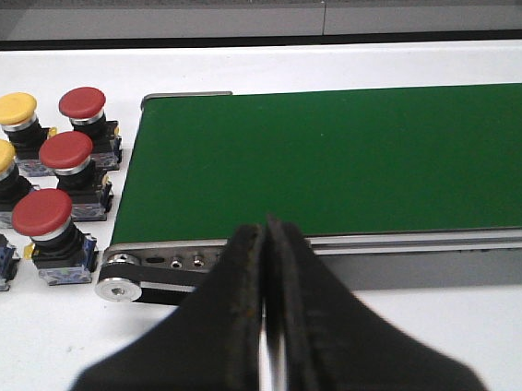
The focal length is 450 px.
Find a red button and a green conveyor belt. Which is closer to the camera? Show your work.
Red button: pixel (43, 211), depth: about 30.1 cm
Green conveyor belt: pixel (431, 158), depth: about 33.8 cm
Comparison: 30.1 < 33.8
Answer: red button
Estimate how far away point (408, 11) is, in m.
0.56
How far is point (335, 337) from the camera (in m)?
0.07
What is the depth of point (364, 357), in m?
0.06
